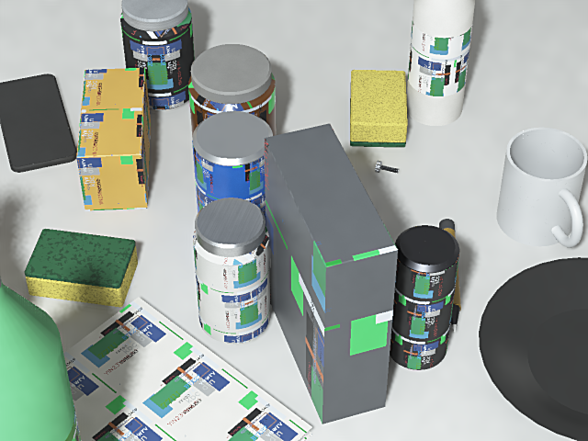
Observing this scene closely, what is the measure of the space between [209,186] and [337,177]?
0.666ft

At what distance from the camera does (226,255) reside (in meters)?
1.085

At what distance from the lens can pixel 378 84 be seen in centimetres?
137.2

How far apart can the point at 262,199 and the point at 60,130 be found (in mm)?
262

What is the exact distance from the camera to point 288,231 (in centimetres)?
106.4

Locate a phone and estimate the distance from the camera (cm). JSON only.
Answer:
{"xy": [35, 124], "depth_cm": 136.5}

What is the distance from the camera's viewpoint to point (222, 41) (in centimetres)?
147.6

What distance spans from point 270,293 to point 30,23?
1.665 feet

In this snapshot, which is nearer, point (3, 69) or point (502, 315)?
point (502, 315)

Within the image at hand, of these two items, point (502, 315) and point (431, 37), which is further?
point (431, 37)

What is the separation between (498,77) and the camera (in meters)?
1.431

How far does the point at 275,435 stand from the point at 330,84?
1.540 ft

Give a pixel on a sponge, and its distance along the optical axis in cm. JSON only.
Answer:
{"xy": [378, 108], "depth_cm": 134.5}

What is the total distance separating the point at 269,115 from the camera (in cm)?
127.9

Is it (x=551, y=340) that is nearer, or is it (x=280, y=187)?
(x=280, y=187)

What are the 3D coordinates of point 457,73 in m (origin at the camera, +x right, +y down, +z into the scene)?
(0.166, -0.149, 1.332)

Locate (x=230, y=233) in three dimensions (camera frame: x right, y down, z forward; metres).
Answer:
(-0.053, 0.011, 1.087)

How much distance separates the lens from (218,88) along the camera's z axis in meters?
1.241

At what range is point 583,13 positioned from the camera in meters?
1.512
